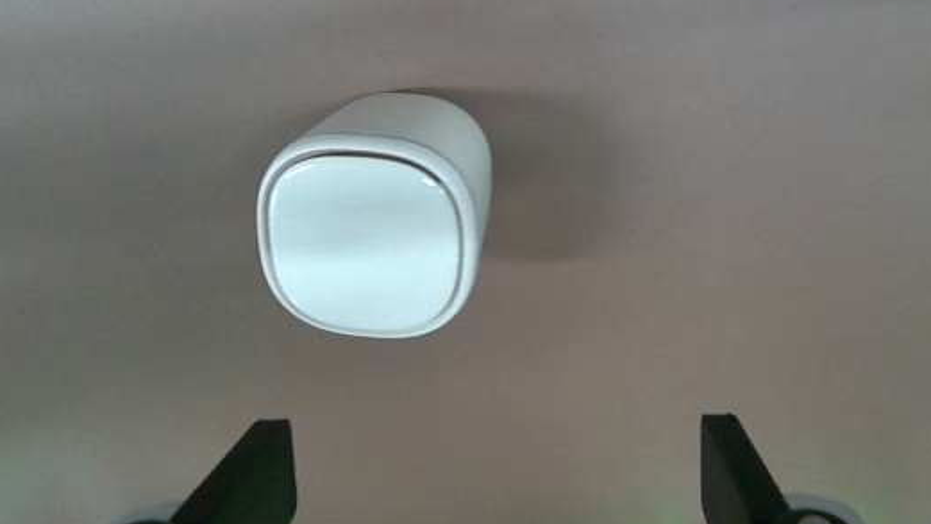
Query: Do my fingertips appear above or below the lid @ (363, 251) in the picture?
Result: below
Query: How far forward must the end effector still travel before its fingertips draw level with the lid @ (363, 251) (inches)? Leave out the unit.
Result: 10
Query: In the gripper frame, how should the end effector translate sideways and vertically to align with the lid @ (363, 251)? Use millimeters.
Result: 100 left, then 25 down
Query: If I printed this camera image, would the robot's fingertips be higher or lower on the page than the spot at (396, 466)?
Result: higher
